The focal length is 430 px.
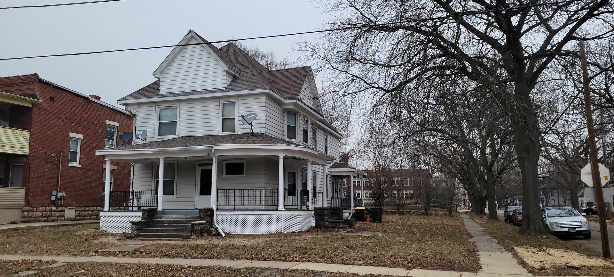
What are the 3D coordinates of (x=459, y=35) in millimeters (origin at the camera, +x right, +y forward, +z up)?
(4863, 13906, 3293)

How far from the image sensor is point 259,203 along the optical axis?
1812cm

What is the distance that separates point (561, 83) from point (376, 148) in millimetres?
7476

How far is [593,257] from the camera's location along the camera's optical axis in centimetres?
1182

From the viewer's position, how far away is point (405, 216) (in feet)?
124

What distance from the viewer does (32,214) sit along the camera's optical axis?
22531 mm

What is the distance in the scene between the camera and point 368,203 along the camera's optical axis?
5178 centimetres

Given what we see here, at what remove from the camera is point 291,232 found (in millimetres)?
16906

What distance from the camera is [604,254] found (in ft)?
38.3

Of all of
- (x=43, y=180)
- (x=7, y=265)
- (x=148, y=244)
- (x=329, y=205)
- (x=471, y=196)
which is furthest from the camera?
(x=471, y=196)

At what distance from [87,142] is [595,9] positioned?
85.4ft

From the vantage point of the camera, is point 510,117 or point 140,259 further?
point 510,117

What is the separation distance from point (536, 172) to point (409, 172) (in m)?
46.6

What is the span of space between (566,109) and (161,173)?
17402 mm

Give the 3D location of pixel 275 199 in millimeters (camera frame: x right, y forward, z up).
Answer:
(-1390, 19000, -2655)

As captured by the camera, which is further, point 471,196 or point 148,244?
point 471,196

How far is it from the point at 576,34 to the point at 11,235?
2310 cm

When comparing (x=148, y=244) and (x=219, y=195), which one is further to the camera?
(x=219, y=195)

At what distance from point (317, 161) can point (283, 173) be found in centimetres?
212

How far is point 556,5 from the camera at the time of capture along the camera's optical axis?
14.3 m

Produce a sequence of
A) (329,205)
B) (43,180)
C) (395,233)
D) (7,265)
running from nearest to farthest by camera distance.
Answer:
(7,265), (395,233), (43,180), (329,205)

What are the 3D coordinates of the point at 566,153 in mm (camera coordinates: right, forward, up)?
(15742, 26375, -912)

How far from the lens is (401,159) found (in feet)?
98.0
